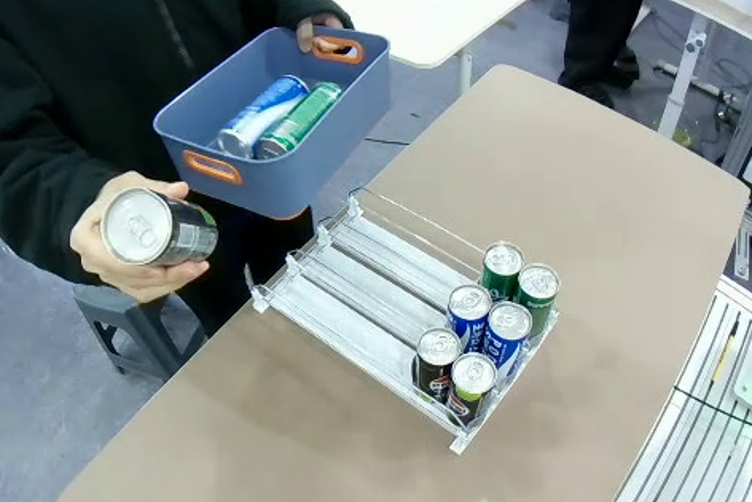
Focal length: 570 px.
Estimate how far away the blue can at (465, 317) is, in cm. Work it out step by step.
True span ≈ 4.5 cm
Edges: (448, 314), (485, 322)
Apparent span = sqrt((485 - 448)^2 + (322 - 314)^2) = 38 px
Distance = focal length * true span / apparent span = 570 * 4.5 / 38 = 67.5 cm
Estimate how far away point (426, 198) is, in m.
0.93
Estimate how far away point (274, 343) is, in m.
0.83
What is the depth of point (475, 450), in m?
0.71
